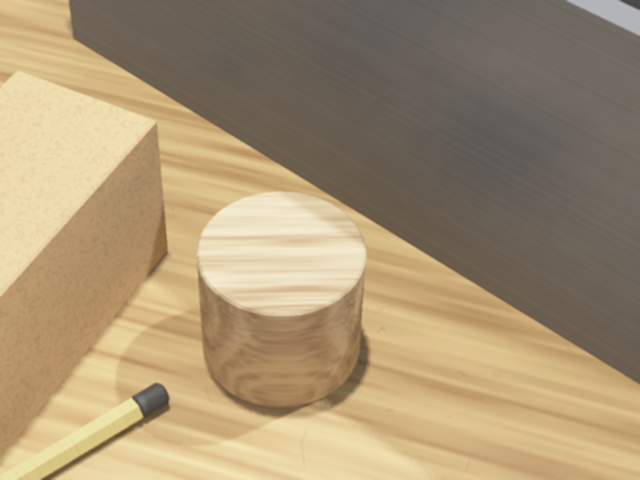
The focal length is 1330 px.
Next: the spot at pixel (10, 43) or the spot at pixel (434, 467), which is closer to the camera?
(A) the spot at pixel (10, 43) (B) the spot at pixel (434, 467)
(B)
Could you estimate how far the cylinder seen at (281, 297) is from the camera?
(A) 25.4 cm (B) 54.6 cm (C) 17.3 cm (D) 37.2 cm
(D)
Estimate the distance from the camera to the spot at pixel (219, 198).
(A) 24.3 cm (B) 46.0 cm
(B)
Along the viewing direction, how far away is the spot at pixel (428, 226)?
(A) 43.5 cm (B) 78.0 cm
(A)
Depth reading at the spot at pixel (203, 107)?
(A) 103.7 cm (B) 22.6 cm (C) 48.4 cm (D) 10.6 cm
(C)
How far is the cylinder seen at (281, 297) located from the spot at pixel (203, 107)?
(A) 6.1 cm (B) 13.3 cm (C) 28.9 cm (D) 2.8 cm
(B)
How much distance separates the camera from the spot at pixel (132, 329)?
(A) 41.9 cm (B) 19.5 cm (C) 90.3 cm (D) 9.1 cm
(A)
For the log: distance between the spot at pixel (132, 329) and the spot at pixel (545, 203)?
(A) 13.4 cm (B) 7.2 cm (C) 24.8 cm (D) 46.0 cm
(A)
